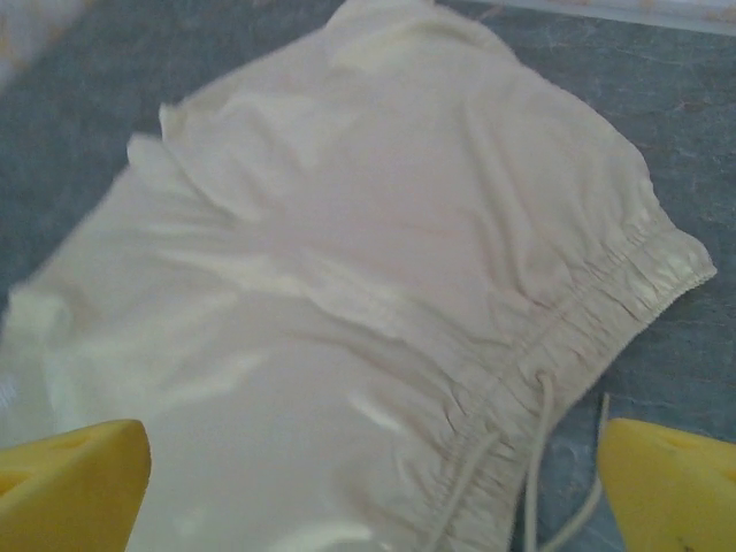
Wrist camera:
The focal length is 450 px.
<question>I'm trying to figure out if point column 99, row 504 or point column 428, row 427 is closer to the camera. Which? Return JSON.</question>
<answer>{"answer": "point column 99, row 504"}</answer>
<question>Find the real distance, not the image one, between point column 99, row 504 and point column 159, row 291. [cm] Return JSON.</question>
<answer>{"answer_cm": 32.8}</answer>
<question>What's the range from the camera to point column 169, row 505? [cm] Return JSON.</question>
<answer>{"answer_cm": 29.8}</answer>
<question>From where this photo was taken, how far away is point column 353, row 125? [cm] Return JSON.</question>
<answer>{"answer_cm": 40.2}</answer>
